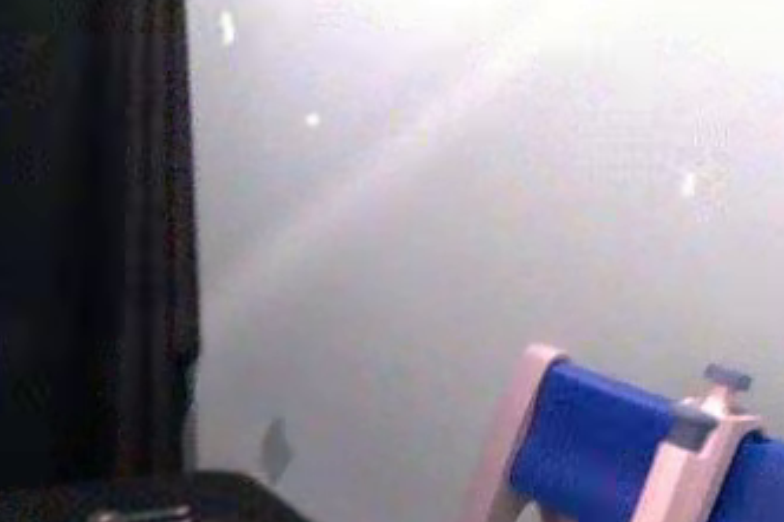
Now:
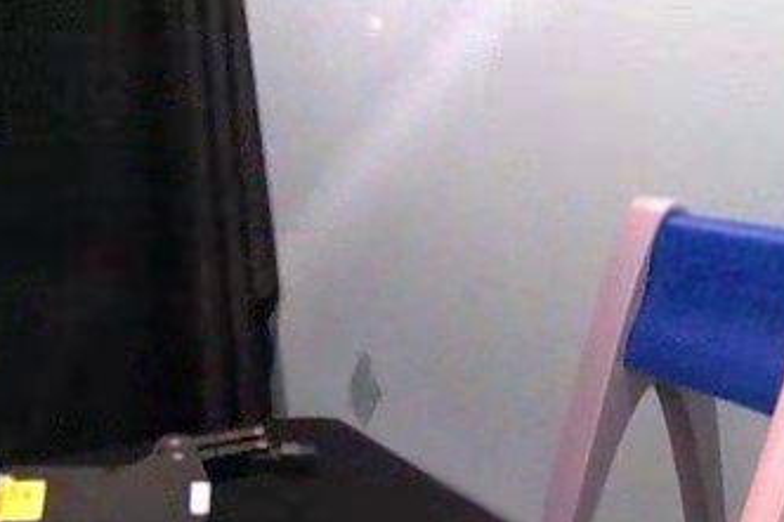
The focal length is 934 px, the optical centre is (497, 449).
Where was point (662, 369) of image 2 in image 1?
[538, 491]
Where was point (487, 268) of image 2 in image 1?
[400, 358]
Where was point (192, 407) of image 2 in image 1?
[104, 447]
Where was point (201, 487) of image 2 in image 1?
out of view
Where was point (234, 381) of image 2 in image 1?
[148, 429]
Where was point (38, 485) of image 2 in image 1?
out of view
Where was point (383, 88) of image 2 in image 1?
[315, 180]
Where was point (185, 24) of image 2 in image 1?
[128, 91]
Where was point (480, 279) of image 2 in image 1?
[392, 367]
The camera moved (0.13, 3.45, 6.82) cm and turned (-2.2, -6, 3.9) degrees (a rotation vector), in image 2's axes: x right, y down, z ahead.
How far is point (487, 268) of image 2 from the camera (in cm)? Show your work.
In image 1: (400, 358)
Lens distortion: small
Corrected for the turn = (400, 358) rotated by (2.2, 6, -3.9) degrees = (491, 326)
Parallax in y = 326 - 268 = 58 px
Pixels from centre = 326 - 449 = -123 px
Depth = (focal length × move down - pixels from centre × move ahead) / parallax = (934 × 3.45 - (-123) × 6.82) / 58 = (3222.3 - (-838.86)) / 58 = 4061.16 / 58 = 70.0 cm
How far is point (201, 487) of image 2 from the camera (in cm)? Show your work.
In image 1: out of view, so can't triangulate
Depth ≈ 43.4 cm
